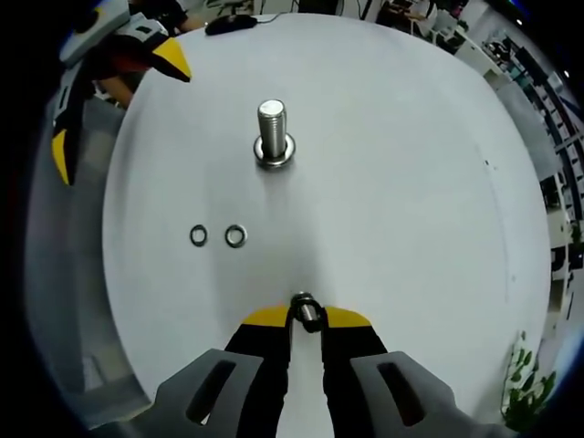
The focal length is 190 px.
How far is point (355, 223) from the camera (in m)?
0.16
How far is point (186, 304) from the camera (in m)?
0.14
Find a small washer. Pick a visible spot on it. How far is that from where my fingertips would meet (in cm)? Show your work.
Where the fingertips would meet: pixel (304, 312), depth ≈ 12.5 cm
Small washer: pixel (232, 228), depth ≈ 15.4 cm
Forward = object depth - fingertip depth = 15.4 - 12.5 = 2.9 cm
Right of the fingertips ≈ -5.9 cm
Down from the fingertips ≈ -5.8 cm
Straight-line distance = √(forward² + right² + down²) = √(2.9² + (-5.9)² + (-5.8)²) = 8.8 cm
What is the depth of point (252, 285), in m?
0.15
